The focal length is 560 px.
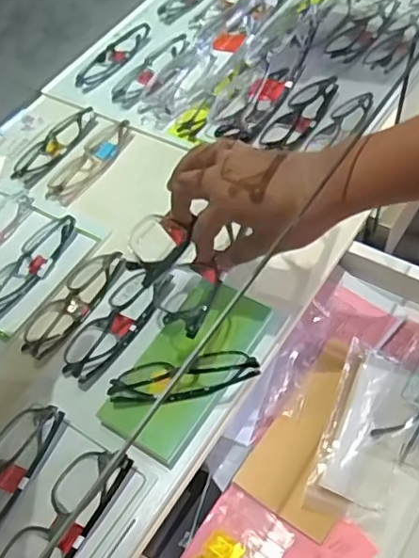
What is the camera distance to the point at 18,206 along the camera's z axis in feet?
2.272

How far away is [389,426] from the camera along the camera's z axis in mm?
538

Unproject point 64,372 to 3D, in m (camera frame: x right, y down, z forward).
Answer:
(-0.142, 0.092, 0.545)

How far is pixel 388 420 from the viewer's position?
1.777 ft

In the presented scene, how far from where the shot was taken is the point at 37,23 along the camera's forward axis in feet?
3.029

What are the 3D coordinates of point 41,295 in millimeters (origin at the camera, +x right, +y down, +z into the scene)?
(-182, 20, 615)

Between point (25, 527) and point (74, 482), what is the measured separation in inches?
2.09

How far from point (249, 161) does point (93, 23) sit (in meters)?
0.601

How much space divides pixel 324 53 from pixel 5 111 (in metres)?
0.451

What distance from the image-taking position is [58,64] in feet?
2.872

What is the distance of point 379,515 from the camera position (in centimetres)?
50.1

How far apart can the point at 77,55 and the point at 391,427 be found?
70.2 centimetres

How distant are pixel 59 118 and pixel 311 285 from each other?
1.426 ft

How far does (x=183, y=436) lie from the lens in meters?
0.503

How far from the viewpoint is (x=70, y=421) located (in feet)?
1.697

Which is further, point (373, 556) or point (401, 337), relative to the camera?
point (401, 337)

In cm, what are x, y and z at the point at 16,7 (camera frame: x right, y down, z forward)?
(-30.6, -42.5, 94.7)

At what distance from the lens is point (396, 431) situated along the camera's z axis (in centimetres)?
53.5

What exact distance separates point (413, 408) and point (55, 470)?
0.347 m

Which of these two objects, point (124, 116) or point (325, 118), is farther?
point (124, 116)

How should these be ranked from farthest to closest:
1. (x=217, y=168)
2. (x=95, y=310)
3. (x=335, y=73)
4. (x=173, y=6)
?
1. (x=173, y=6)
2. (x=335, y=73)
3. (x=95, y=310)
4. (x=217, y=168)

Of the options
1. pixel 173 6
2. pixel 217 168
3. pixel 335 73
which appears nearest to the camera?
pixel 217 168

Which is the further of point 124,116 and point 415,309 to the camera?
point 124,116
